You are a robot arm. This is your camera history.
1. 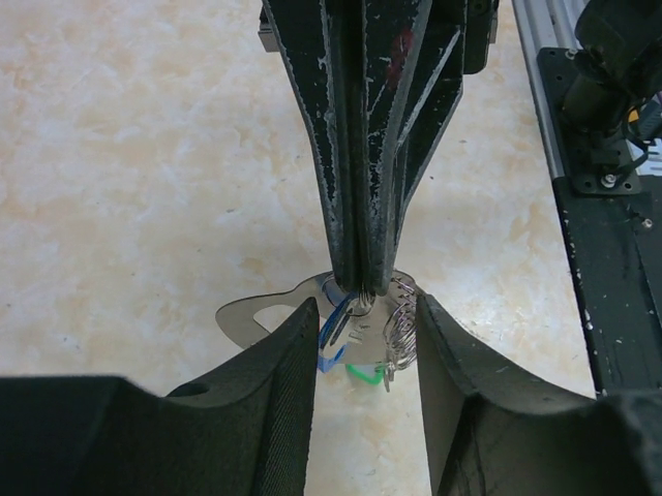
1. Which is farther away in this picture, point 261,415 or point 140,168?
point 140,168
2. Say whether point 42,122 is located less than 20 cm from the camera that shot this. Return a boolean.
false
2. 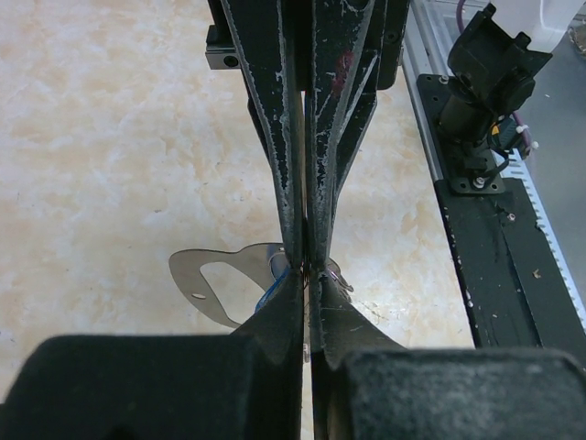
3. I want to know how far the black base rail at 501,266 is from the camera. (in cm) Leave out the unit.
41.0
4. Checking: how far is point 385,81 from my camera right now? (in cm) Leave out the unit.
16.0
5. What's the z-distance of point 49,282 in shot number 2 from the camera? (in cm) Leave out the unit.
34.8
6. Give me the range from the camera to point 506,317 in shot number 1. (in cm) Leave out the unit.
36.1
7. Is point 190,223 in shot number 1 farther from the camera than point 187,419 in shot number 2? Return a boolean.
true
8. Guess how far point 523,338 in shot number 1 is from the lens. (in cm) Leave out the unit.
35.3
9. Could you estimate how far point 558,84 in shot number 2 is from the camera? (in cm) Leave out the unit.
58.9
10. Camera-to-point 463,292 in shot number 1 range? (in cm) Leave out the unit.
37.1
